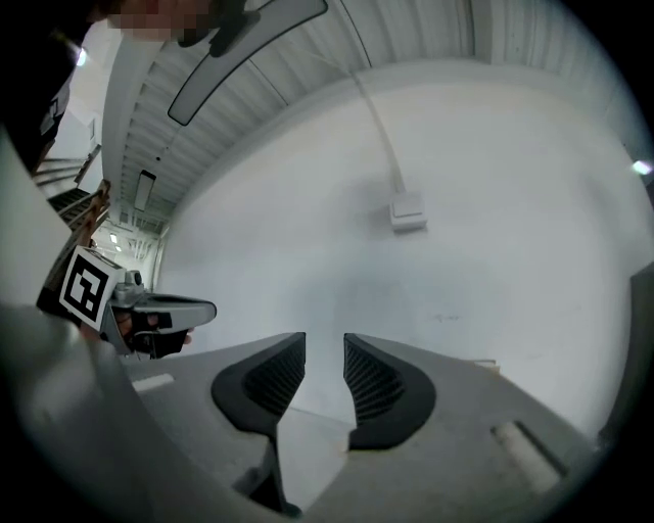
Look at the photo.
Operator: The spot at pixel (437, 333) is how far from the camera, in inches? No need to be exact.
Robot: About 11in
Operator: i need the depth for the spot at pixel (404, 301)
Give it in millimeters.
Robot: About 337mm
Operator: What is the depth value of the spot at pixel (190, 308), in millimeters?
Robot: About 145mm
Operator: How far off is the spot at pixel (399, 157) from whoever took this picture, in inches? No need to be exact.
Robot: About 16in
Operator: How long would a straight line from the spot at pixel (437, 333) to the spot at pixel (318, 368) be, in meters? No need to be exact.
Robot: About 0.33m
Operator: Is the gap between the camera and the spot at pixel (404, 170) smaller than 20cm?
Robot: No
